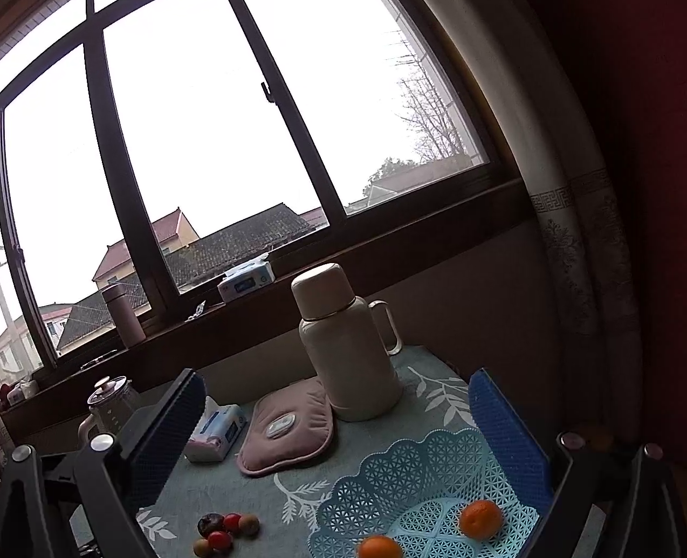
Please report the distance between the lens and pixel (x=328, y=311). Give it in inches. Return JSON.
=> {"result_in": 19.4}
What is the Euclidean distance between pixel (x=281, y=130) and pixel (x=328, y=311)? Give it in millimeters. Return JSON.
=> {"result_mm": 616}
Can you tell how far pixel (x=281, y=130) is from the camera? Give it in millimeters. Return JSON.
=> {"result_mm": 862}
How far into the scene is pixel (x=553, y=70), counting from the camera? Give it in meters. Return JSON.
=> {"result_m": 0.608}
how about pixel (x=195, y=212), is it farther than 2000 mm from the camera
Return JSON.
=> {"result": false}
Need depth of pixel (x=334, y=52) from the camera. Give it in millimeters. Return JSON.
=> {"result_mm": 842}
